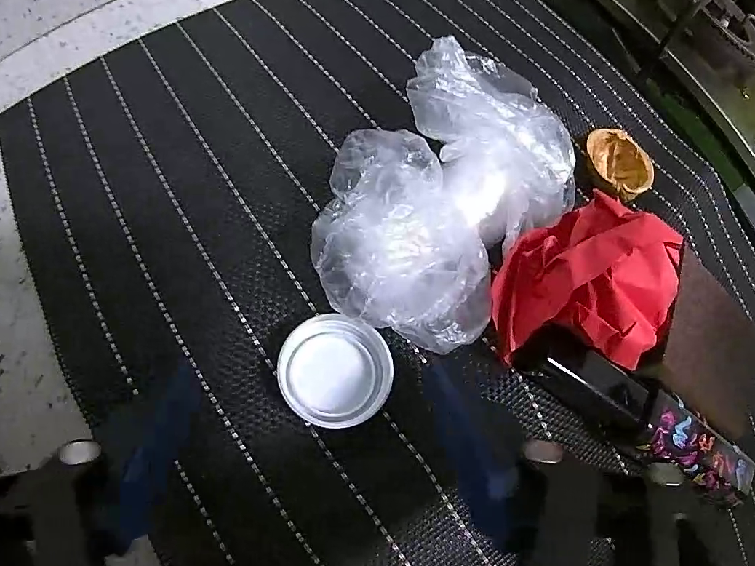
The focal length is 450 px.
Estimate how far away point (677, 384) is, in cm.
10.4
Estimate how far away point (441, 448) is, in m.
0.122
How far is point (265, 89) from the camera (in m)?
0.175
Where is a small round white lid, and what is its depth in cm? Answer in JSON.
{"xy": [335, 369], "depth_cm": 12.1}
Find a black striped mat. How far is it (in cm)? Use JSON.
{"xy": [176, 166], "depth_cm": 15.8}
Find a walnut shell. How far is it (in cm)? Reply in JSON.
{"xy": [621, 164], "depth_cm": 15.9}
